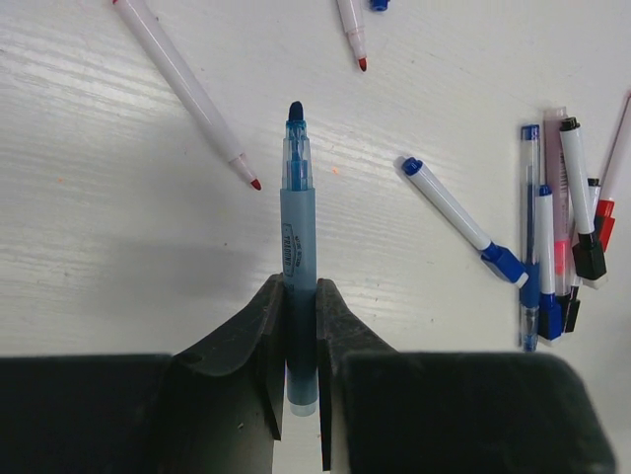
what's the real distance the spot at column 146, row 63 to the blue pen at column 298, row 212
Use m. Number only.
0.088
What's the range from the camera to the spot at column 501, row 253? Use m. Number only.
0.221
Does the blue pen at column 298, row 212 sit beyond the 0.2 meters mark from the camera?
no
